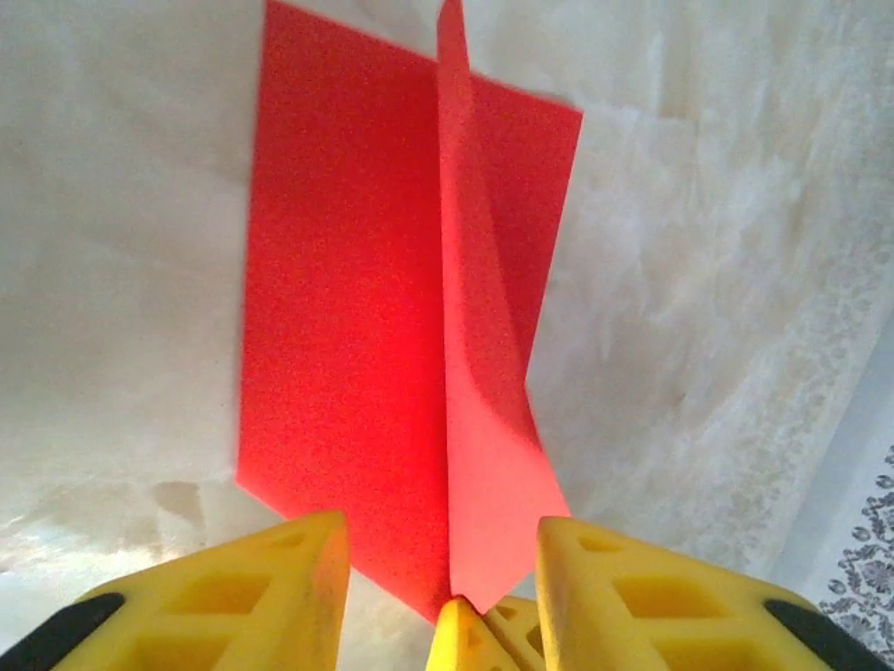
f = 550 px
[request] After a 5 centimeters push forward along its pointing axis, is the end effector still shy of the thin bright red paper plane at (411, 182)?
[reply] Yes.
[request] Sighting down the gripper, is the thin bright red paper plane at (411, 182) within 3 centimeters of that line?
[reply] No.
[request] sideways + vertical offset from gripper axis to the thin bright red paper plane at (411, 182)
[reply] Left by 0.8 centimeters / up by 4.8 centimeters.
